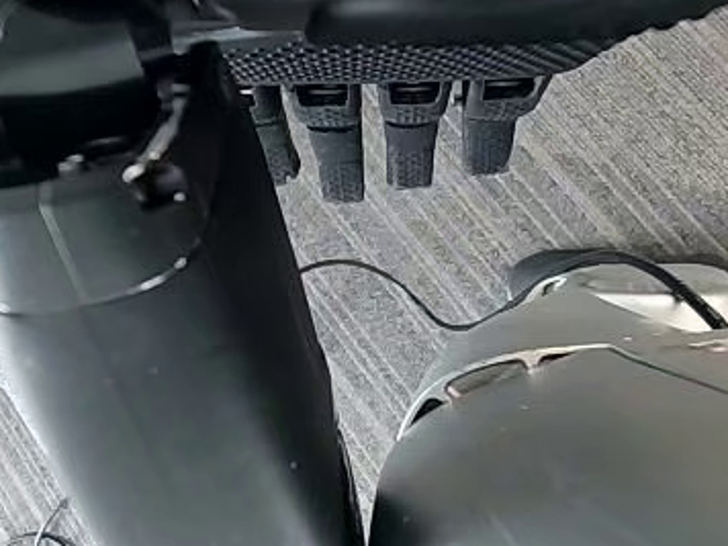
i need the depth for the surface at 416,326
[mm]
Close to 616 millimetres.
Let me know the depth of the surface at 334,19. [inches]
I'd estimate 2.4 inches.
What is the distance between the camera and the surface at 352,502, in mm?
90 millimetres, roughly.
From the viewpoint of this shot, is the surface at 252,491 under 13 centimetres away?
Yes
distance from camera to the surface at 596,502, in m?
Roughly 0.096 metres from the viewpoint.
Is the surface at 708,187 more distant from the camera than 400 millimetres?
Yes
